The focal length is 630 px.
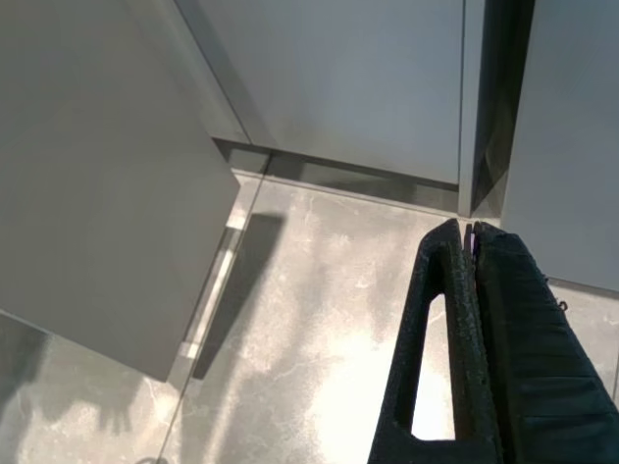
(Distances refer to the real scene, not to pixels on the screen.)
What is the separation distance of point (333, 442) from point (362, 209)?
1.086ft

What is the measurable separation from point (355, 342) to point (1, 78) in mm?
521

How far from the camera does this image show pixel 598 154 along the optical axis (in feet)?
1.773

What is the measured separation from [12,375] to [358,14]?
705 mm

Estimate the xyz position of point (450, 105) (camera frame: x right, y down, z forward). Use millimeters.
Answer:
(156, -138, 683)

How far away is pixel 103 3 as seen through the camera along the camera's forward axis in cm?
60.3

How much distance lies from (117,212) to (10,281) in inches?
5.42

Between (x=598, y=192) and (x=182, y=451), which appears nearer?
(x=598, y=192)

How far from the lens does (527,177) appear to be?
0.618 meters

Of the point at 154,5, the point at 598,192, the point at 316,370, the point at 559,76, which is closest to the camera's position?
the point at 559,76

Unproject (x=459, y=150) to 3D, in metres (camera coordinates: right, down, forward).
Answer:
(0.184, -0.099, 0.756)

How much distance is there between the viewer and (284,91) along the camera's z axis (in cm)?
77.2

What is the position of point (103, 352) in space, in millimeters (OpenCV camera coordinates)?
(-211, 128, 702)

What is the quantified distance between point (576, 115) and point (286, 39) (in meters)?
0.318

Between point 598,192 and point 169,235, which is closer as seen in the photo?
point 598,192

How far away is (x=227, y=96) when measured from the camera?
2.706ft

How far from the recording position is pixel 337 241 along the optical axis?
3.012 ft

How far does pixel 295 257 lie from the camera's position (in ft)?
3.031

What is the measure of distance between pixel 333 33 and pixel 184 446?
1.851 ft

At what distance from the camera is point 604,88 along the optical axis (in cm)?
46.6

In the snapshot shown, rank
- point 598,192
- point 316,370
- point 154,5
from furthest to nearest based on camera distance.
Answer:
point 316,370 → point 154,5 → point 598,192

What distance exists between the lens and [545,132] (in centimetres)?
54.1
